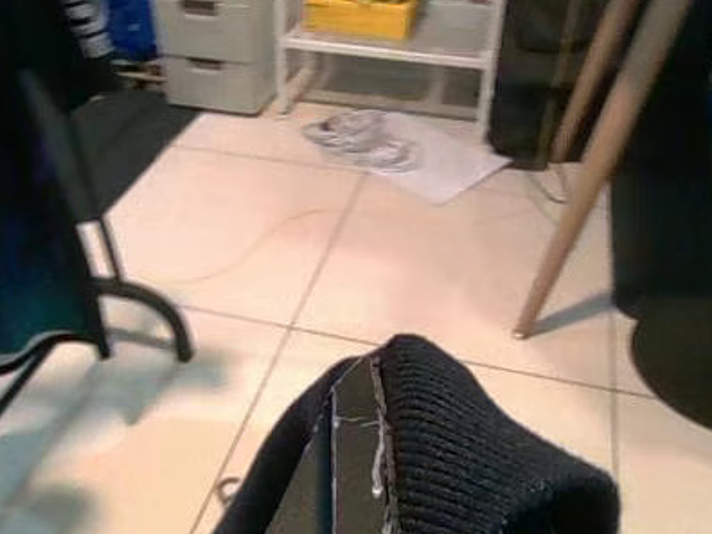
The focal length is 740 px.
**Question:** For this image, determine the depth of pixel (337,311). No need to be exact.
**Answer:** 1.27 metres

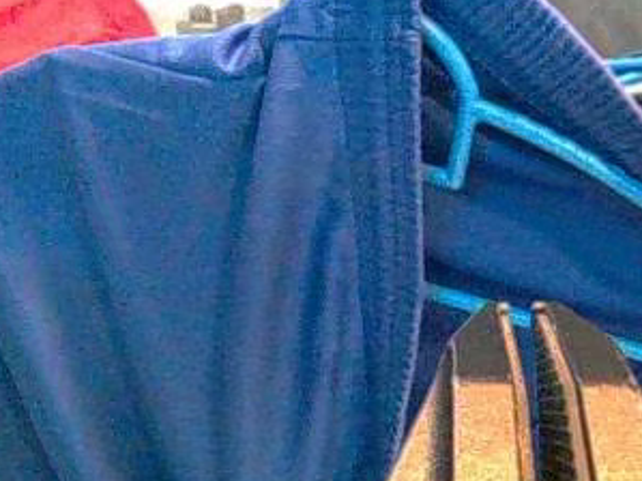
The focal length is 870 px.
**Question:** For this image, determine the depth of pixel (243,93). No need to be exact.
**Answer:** 0.27 metres

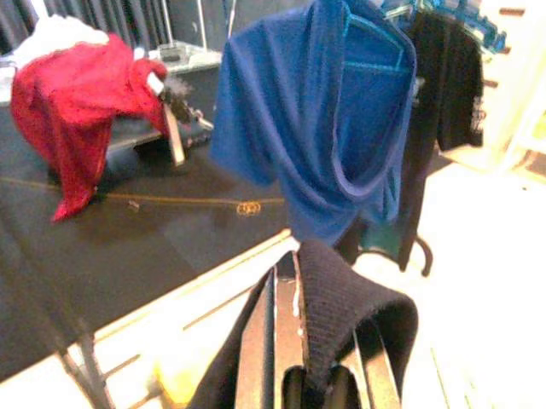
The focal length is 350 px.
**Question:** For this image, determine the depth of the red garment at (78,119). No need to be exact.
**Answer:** 1.30 metres

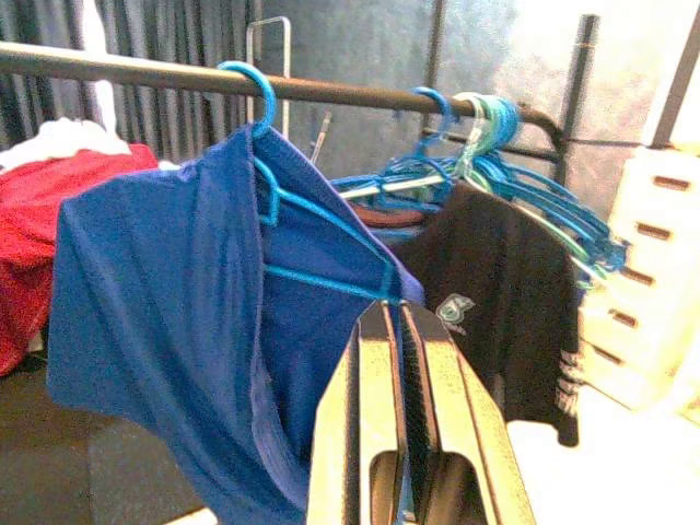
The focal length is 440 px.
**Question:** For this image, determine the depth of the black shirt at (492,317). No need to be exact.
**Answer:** 0.45 metres

